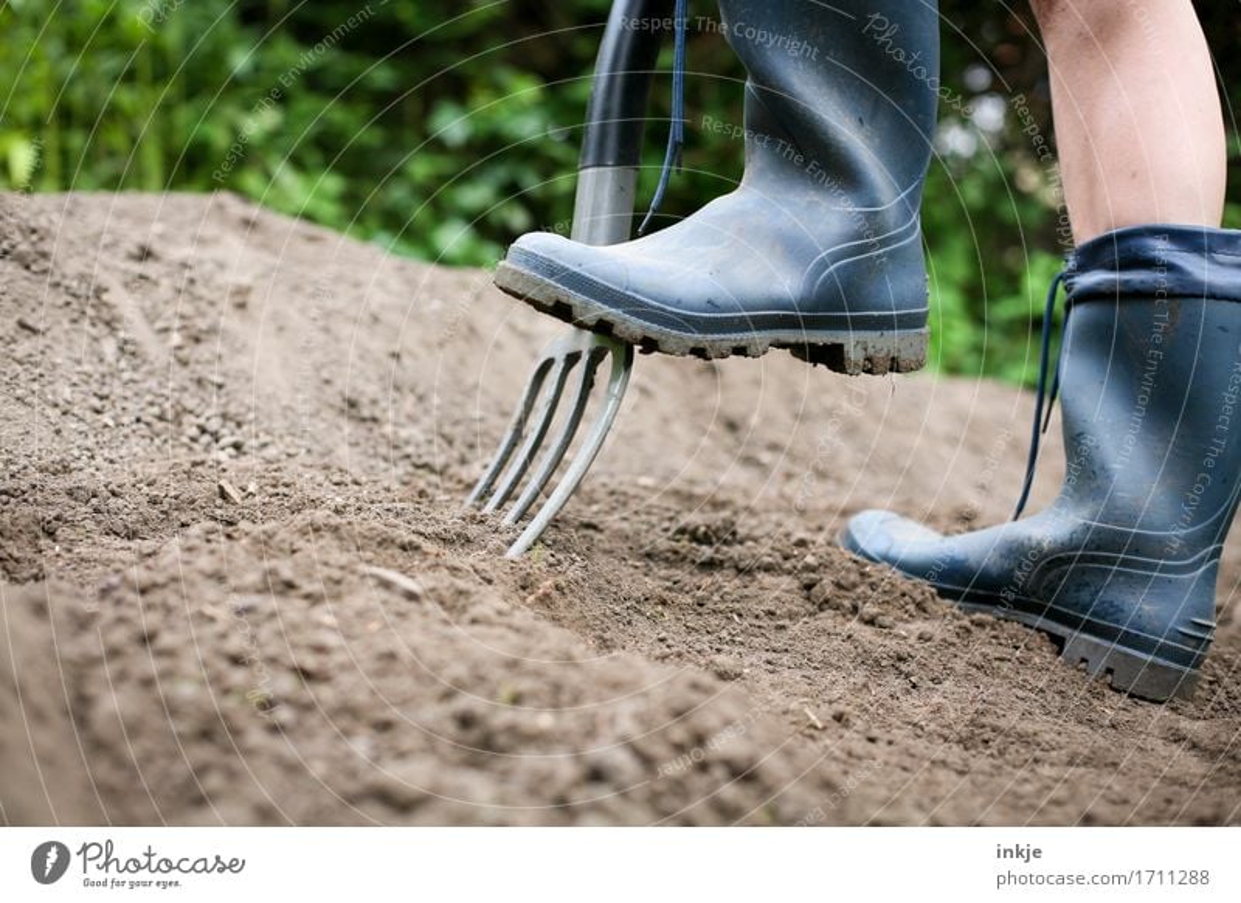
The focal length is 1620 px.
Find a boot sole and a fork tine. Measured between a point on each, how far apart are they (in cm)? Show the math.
Boot sole: at (722, 346), depth ≈ 103.6 cm
Fork tine: at (587, 444), depth ≈ 103.4 cm
Offset across the image ≈ 10.6 cm
Depth offset = 103.6 - 103.4 = 0.2 cm
Total distance = sqrt(offset across the image^2 + depth offset^2) = sqrt(10.6^2 + 0.2^2) = 10.6 cm
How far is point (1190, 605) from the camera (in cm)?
104.5
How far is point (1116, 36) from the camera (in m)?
1.05
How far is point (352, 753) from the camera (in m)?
0.78
